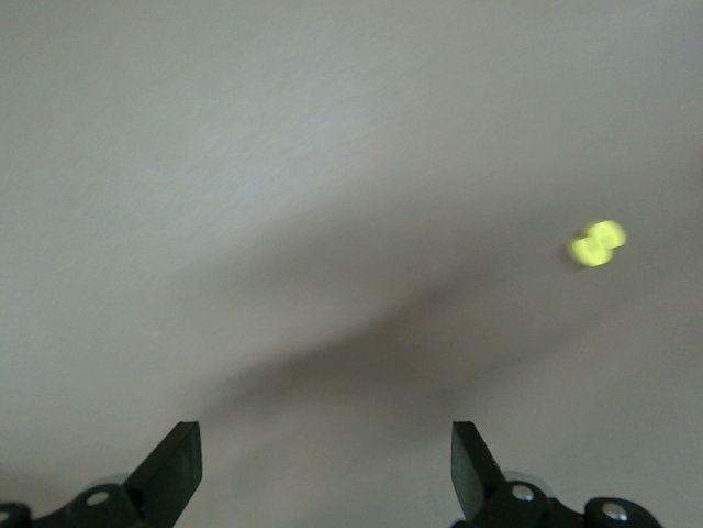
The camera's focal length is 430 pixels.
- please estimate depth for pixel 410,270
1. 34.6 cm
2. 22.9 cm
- 2
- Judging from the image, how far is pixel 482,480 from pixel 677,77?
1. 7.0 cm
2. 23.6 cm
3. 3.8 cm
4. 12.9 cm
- 2
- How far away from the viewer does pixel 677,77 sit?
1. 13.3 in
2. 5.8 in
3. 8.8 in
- 3
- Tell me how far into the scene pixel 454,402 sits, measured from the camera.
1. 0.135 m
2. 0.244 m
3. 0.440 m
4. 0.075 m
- 2
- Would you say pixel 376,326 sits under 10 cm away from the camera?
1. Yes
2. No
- 2
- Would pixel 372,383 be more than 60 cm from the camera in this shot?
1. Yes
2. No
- 2
